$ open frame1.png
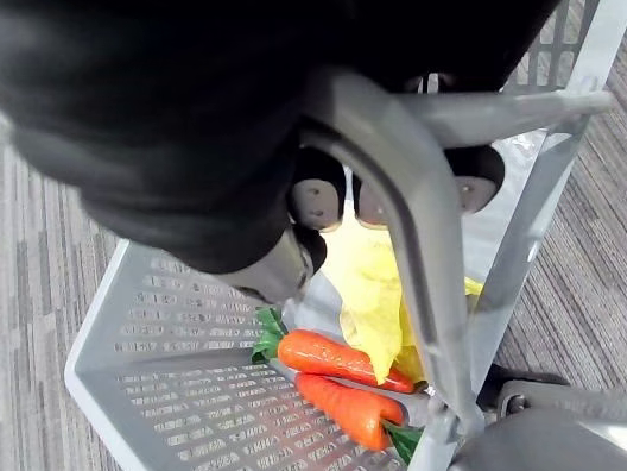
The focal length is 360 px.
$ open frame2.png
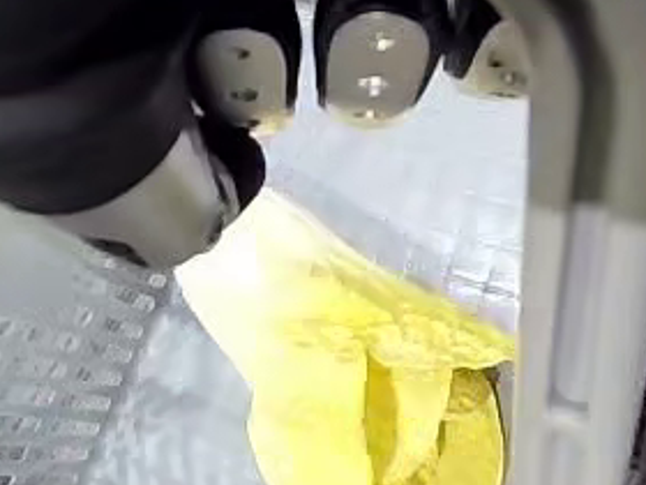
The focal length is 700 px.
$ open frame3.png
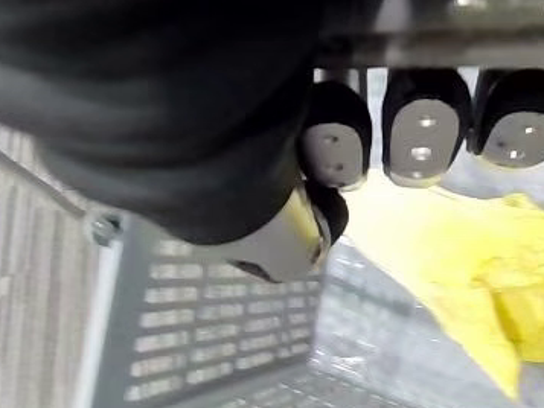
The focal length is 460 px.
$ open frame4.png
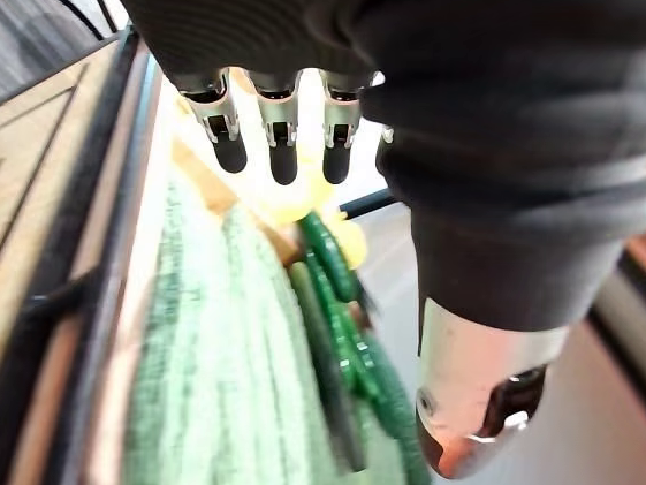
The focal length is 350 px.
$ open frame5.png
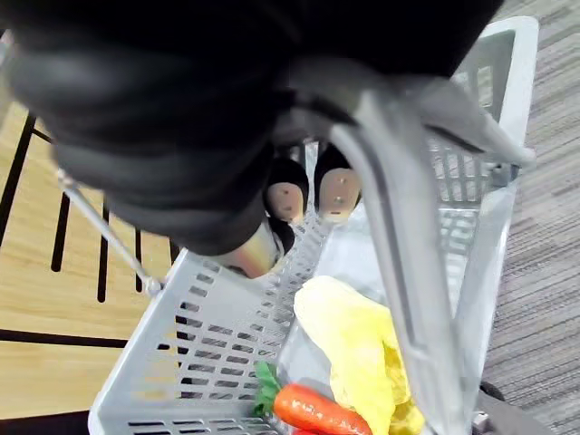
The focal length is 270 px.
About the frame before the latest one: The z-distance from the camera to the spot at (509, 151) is 2 inches.
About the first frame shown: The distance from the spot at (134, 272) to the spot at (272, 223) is 10 inches.
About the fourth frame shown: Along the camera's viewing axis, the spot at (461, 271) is 3 inches out.
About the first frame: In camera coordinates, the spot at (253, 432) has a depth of 11 inches.
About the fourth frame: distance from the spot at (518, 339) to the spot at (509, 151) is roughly 2 inches
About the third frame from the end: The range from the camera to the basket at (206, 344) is 13 inches.
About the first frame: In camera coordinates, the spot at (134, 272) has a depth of 11 inches.
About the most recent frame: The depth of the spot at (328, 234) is 16 inches.
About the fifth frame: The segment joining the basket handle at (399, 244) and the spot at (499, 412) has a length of 5 inches.
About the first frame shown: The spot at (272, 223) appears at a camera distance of 3 inches.
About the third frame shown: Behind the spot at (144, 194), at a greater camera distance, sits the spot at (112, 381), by 9 inches.
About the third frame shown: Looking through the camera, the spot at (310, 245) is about 4 inches away.
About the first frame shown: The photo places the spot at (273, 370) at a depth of 15 inches.
